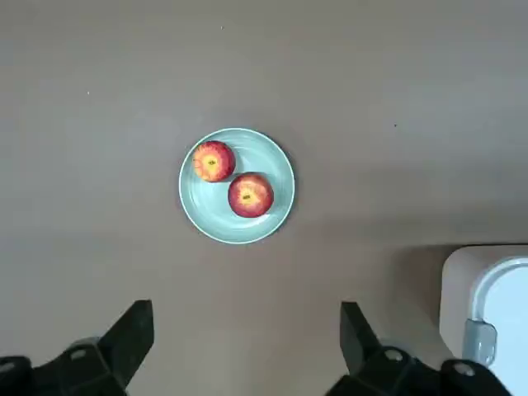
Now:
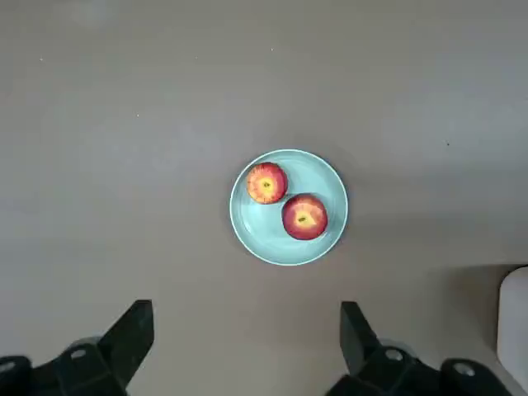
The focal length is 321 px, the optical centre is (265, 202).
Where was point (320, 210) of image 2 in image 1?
[264, 188]
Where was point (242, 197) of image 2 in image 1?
[193, 176]
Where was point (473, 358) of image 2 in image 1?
[418, 334]
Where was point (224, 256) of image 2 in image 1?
[176, 235]
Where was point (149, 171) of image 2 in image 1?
[100, 150]
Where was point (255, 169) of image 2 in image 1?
[200, 147]
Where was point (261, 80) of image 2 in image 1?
[209, 59]
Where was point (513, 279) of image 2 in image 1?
[457, 258]
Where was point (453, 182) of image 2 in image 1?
[399, 162]
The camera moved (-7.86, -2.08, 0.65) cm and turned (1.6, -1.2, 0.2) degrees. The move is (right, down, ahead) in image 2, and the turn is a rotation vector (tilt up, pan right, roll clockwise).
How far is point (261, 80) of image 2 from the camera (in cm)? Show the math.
Match in image 1: (209, 59)
Lens distortion: small
With the camera's turn undone = (209, 59) rotated by (-1.6, 1.2, -0.2) degrees = (216, 70)
Disparity in x = 216 − 261 = -45 px
Pixels from centre = 216 − 265 = -49 px
Depth = (focal length × move right − pixels from centre × move ahead) ÷ disparity = (321 × (-7.86) − (-49) × 0.65) ÷ (-45) = (-2523.06 − (-31.85)) ÷ (-45) = -2491.21 ÷ (-45) = 55.4 cm
